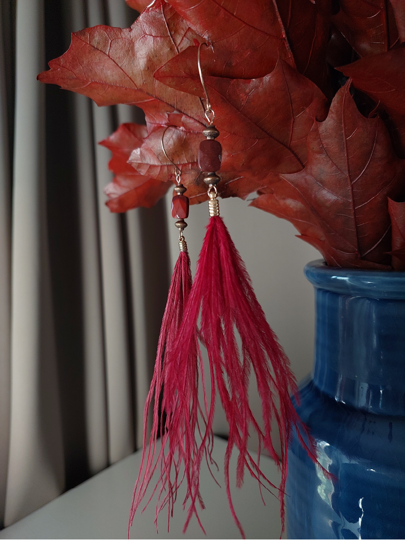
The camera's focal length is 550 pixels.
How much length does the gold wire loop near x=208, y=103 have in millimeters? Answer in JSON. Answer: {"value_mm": 25}
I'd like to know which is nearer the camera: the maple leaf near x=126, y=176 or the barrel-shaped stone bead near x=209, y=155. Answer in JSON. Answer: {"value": "barrel-shaped stone bead"}
